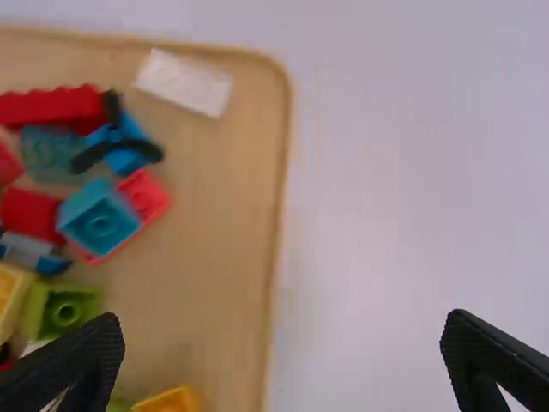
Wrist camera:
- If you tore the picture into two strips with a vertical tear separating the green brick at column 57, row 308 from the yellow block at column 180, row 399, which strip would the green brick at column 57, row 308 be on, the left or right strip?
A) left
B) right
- A
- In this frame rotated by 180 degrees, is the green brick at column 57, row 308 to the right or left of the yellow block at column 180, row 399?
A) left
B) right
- B
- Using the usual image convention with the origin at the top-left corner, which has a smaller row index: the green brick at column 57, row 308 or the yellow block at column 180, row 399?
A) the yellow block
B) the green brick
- B
